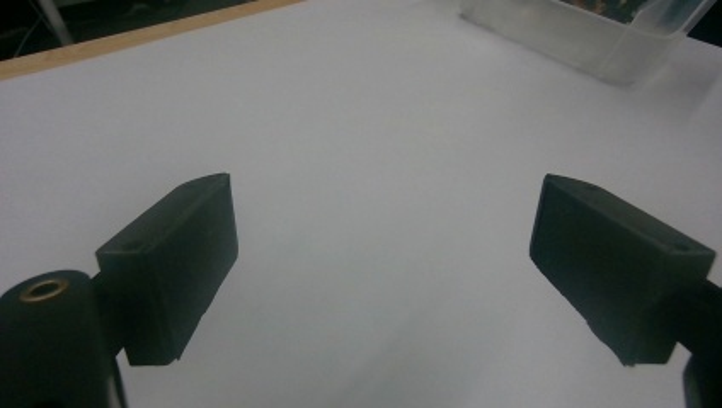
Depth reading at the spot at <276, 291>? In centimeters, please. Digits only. 18.7
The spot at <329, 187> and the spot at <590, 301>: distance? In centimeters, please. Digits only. 17.7
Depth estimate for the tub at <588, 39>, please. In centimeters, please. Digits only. 35.9
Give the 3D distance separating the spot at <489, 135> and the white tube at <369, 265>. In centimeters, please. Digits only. white tube not found
